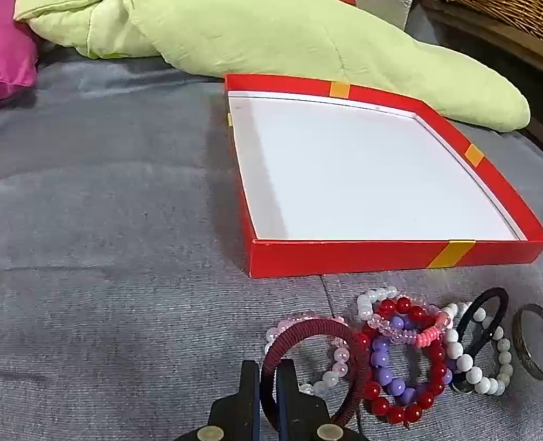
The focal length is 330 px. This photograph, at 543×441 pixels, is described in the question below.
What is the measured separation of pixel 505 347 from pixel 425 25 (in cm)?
118.2

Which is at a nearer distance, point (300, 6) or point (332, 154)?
point (332, 154)

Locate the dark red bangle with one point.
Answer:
(319, 327)

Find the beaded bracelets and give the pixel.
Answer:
(403,362)

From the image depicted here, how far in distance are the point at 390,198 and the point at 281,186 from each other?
0.288 feet

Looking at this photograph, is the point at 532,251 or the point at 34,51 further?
the point at 34,51

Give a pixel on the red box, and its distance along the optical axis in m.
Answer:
(392, 257), 0.190 m

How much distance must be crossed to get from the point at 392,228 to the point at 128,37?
0.396 meters

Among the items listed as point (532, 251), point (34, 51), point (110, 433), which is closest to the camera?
point (110, 433)

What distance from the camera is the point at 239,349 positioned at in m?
0.151

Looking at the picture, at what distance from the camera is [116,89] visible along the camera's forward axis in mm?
417

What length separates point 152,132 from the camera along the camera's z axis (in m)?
0.302

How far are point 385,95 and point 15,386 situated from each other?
18.35 inches

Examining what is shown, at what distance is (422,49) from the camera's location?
44.2cm

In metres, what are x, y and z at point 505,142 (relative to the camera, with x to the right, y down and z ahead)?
(0.422, -0.164, 0.485)

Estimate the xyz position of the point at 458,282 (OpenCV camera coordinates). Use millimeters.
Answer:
(132, 38, 204)

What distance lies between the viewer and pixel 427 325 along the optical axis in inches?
6.29

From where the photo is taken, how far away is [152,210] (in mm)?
218

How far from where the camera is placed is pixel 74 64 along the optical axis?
15.41 inches

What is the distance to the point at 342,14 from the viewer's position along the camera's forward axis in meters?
0.404
